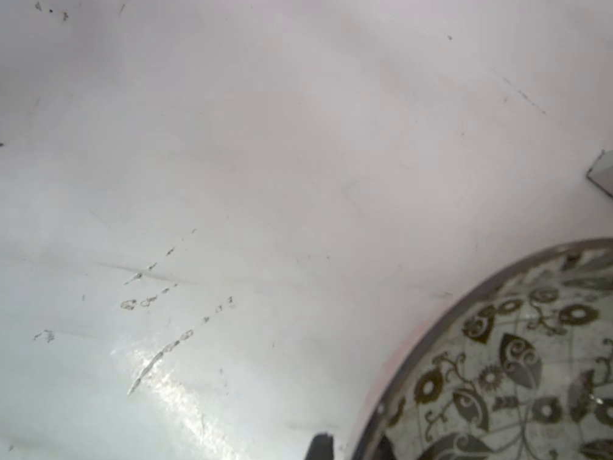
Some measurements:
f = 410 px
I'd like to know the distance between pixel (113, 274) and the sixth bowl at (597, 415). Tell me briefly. Close to 17.2 cm.
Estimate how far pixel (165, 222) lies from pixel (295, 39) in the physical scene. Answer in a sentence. They're about 8.3 cm apart.
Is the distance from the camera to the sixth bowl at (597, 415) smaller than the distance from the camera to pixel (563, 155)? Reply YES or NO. YES
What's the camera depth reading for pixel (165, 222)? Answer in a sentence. It's 16.3 cm away.
